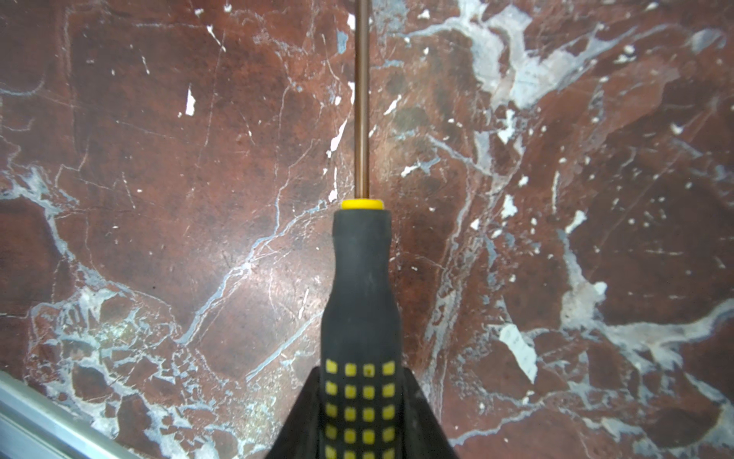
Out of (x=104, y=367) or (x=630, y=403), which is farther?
(x=104, y=367)

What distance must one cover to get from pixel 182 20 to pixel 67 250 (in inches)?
5.07

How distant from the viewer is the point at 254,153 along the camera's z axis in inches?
4.89

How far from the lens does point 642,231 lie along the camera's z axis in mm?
108

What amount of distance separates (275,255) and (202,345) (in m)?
0.062

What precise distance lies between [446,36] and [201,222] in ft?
0.457

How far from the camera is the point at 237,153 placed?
4.93 inches

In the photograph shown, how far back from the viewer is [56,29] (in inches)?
5.14

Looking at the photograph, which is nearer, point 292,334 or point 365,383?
point 365,383

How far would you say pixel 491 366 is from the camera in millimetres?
120

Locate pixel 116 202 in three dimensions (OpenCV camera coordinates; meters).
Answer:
(-0.126, -0.014, 0.135)

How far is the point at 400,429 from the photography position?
6.4 cm

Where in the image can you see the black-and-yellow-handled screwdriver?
(363, 318)

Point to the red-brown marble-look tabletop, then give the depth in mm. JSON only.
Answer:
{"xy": [159, 222], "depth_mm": 133}

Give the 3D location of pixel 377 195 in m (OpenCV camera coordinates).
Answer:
(0.009, -0.015, 0.119)

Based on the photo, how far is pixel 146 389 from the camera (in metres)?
0.142

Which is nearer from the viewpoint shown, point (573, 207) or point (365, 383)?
point (365, 383)

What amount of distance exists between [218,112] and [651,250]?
201 mm

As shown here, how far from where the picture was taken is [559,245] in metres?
0.112
